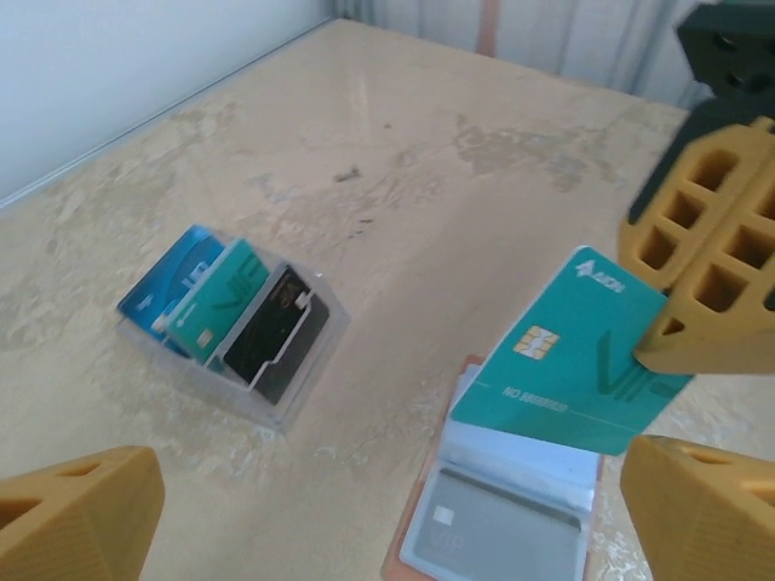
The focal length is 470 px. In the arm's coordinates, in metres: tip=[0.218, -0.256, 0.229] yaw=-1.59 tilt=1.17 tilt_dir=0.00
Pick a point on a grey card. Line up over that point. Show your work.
Grey card: at (484, 539)
Spot straight below the gripper: below the image
Error right in the image ≈ 0.047 m
Error up in the image ≈ 0.033 m
Image right, in the arm's axes = (cos(yaw), sin(yaw)) = (cos(-1.59), sin(-1.59)) = (-0.019, -1.000)
Image up, in the arm's axes = (-sin(yaw), cos(yaw)) = (1.000, -0.019)
Move = error right * image right + error up * image up = 0.047 * (-0.019, -1.000) + 0.033 * (1.000, -0.019) = (0.032, -0.048) m
New position = tip + move = (0.218, -0.256) + (0.032, -0.048) = (0.250, -0.304) m
Length of the move = sqrt(0.032^2 + (-0.048)^2) = 0.058 m
Lined up to begin with (within 0.02 m)? 0.058 >= 0.02, so no
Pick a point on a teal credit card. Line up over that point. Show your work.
Teal credit card: at (567, 363)
Spot straight below the gripper: below the image
Error right in the image ≈ 0.047 m
Error up in the image ≈ 0.032 m
Image right, in the arm's axes = (cos(yaw), sin(yaw)) = (cos(-1.59), sin(-1.59)) = (-0.019, -1.000)
Image up, in the arm's axes = (-sin(yaw), cos(yaw)) = (1.000, -0.019)
Move = error right * image right + error up * image up = 0.047 * (-0.019, -1.000) + 0.032 * (1.000, -0.019) = (0.031, -0.048) m
New position = tip + move = (0.218, -0.256) + (0.031, -0.048) = (0.249, -0.304) m
Length of the move = sqrt(0.031^2 + (-0.048)^2) = 0.057 m
Lined up to begin with (within 0.02 m)? 0.057 >= 0.02, so no
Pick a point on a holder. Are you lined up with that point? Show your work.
Holder: at (418, 551)
Spot straight below the gripper: below the image
Error right in the image ≈ 0.009 m
Error up in the image ≈ 0.027 m
Image right, in the arm's axes = (cos(yaw), sin(yaw)) = (cos(-1.59), sin(-1.59)) = (-0.019, -1.000)
Image up, in the arm's axes = (-sin(yaw), cos(yaw)) = (1.000, -0.019)
Move = error right * image right + error up * image up = 0.009 * (-0.019, -1.000) + 0.027 * (1.000, -0.019) = (0.027, -0.010) m
New position = tip + move = (0.218, -0.256) + (0.027, -0.010) = (0.245, -0.266) m
Length of the move = sqrt(0.027^2 + (-0.010)^2) = 0.029 m
Lined up (within 0.02 m)? 0.029 >= 0.02, so no
